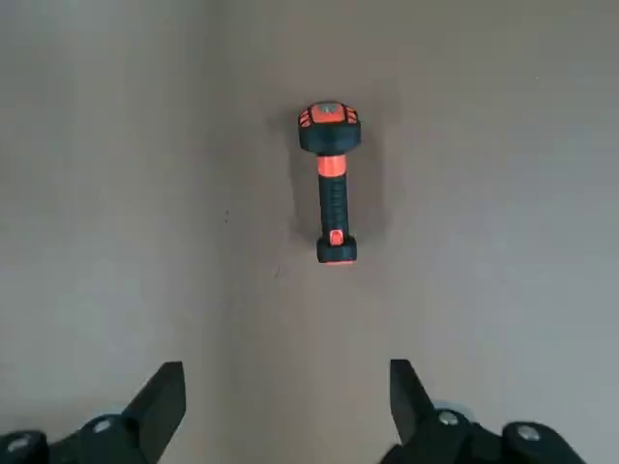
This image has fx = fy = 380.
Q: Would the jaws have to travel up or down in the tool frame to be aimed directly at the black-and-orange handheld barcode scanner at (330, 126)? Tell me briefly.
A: Shift up.
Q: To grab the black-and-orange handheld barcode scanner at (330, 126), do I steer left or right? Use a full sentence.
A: To reach the black-and-orange handheld barcode scanner at (330, 126), the hand has to go right.
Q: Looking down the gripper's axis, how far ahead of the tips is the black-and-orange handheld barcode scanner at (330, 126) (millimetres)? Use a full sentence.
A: Depth-wise, along the approach, the black-and-orange handheld barcode scanner at (330, 126) lies in front of the fingers by 260 millimetres.
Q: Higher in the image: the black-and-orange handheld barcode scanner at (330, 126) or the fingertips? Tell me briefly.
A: The black-and-orange handheld barcode scanner at (330, 126) is higher in the image.
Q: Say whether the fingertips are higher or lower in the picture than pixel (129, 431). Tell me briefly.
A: In the picture, the fingertips appear higher than pixel (129, 431).
